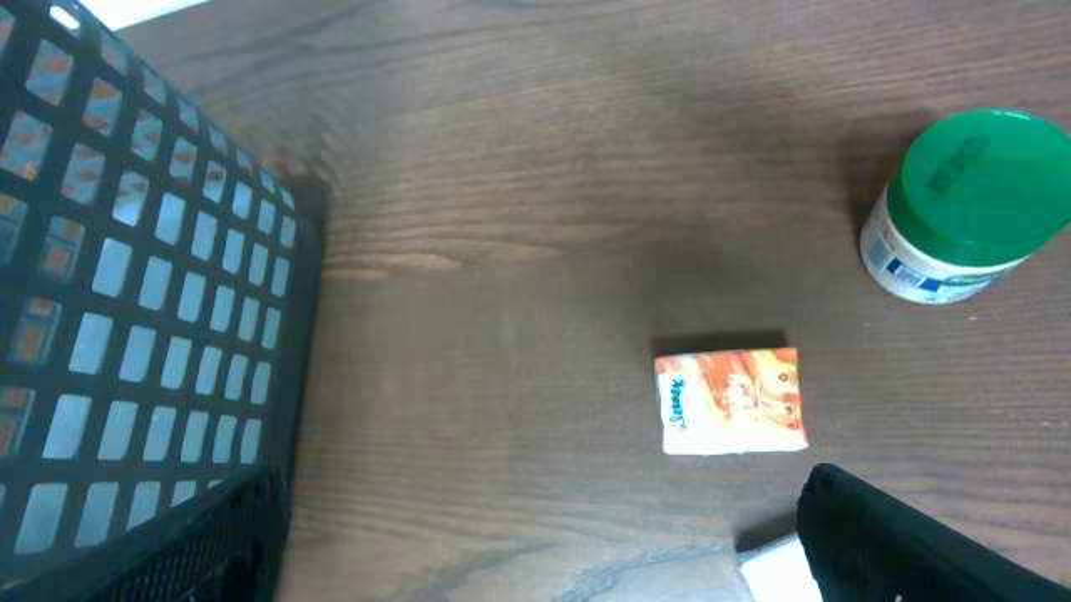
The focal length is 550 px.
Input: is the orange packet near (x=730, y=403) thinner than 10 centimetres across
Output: Yes.
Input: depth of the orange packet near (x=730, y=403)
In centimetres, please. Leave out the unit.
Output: 28
